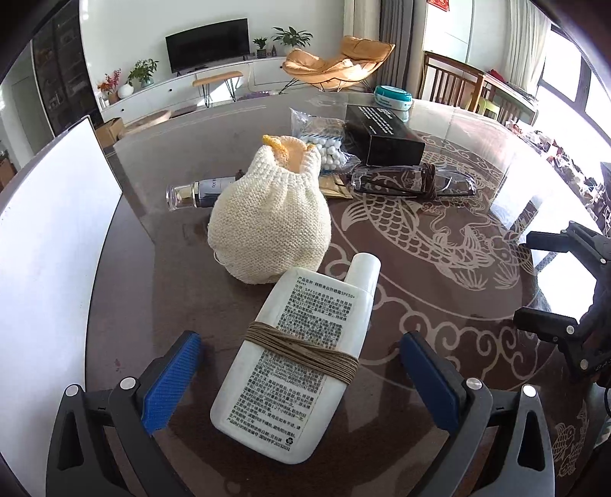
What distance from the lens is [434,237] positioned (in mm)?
156

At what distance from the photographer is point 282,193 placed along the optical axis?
4.38 inches

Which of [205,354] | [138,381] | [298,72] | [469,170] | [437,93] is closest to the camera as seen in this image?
[138,381]

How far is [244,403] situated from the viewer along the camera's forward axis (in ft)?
0.27

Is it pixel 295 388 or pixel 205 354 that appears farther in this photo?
pixel 205 354

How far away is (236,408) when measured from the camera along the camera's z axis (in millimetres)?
80

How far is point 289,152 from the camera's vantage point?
5.61 inches

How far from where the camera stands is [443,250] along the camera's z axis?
149 mm

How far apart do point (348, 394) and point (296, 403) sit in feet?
0.10

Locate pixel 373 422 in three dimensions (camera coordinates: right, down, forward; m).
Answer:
(0.035, 0.075, 0.090)

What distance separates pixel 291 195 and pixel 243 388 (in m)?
0.09

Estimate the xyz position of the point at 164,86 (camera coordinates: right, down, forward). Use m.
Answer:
(-1.433, -1.887, 1.640)

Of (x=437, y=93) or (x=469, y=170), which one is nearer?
(x=469, y=170)

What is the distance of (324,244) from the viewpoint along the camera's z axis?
12.1 cm

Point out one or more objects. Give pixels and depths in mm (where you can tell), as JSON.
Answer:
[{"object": "table", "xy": [183, 275], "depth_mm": 138}, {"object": "knit pouch", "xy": [269, 226], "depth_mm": 108}, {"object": "black box", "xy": [384, 134], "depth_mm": 180}, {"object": "white container", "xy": [50, 260]}, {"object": "white bottle", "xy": [293, 366], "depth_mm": 89}]

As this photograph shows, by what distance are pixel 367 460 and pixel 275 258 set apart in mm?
109

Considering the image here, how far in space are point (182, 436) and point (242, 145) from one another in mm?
268

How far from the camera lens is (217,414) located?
0.08 metres
